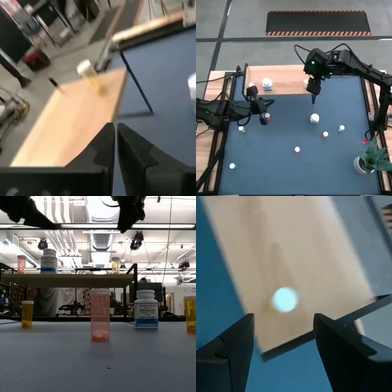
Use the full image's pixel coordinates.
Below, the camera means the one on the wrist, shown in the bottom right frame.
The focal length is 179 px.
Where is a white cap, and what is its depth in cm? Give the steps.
Location: (284, 299)
Edges: (271, 299), (297, 299)
Size in the image = 297 − 271 = 26 px
Actual size ≈ 2.8 cm
Depth = focal length × actual size / size in the image = 179 × 2.8 / 26 = 19.3 cm
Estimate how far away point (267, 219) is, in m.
0.273
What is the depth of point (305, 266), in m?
0.271
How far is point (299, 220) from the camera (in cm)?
28.1
